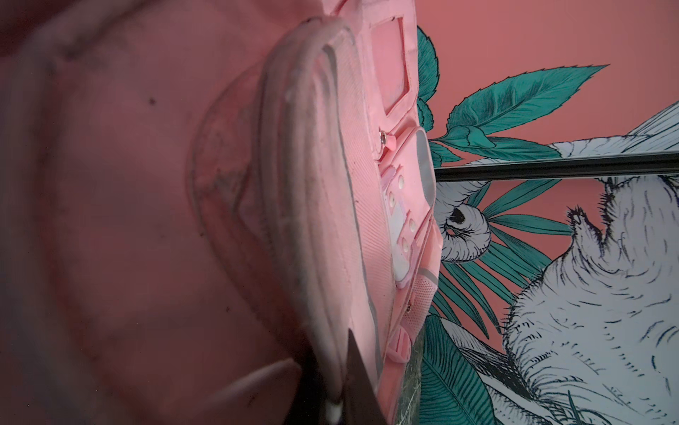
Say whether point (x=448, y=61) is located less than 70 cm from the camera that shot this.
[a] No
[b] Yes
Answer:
[b] Yes
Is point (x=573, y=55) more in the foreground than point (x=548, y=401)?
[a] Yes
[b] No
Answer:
[a] Yes
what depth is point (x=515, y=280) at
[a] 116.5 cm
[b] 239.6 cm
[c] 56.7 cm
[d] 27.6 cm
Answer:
[c] 56.7 cm
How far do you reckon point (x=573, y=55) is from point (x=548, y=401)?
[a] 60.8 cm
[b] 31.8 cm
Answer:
[a] 60.8 cm
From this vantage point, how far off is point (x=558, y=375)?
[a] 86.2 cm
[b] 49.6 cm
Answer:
[b] 49.6 cm
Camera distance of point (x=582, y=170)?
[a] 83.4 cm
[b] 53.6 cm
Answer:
[b] 53.6 cm
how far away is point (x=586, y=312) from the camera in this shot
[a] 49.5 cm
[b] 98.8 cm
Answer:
[a] 49.5 cm
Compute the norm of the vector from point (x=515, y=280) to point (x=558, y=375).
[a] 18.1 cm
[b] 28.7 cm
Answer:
[a] 18.1 cm
